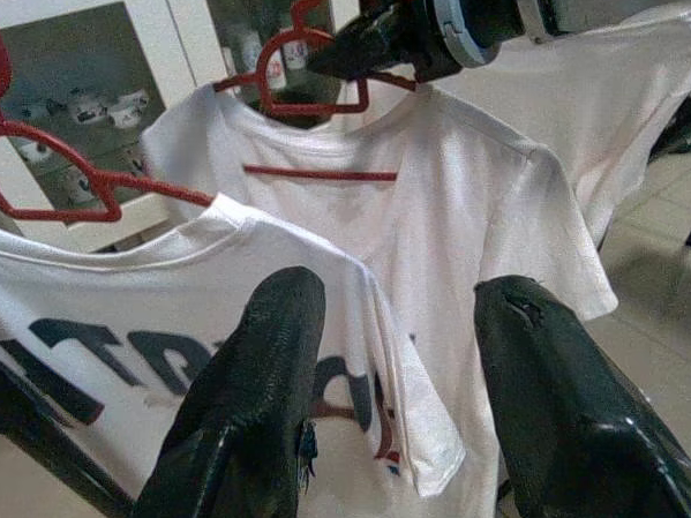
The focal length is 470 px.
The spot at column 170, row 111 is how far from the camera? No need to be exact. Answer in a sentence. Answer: The spot at column 170, row 111 is at a depth of 363 millimeters.
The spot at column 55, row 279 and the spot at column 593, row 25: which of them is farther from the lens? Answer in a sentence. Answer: From the camera's viewpoint, the farther of the spot at column 55, row 279 and the spot at column 593, row 25 is the spot at column 55, row 279.
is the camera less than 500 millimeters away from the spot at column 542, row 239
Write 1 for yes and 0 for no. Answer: 1
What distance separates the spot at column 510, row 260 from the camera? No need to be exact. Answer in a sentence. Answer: The camera depth at the spot at column 510, row 260 is 343 millimeters.
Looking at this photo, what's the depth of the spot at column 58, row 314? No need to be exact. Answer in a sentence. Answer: From the viewpoint of this photo, the spot at column 58, row 314 is 328 millimeters away.
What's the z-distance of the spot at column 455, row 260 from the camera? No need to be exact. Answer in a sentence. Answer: Looking through the camera, the spot at column 455, row 260 is about 370 millimeters away.
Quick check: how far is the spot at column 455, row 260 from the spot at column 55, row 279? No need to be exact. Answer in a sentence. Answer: As the crow flies, the spot at column 455, row 260 to the spot at column 55, row 279 is 281 millimeters.
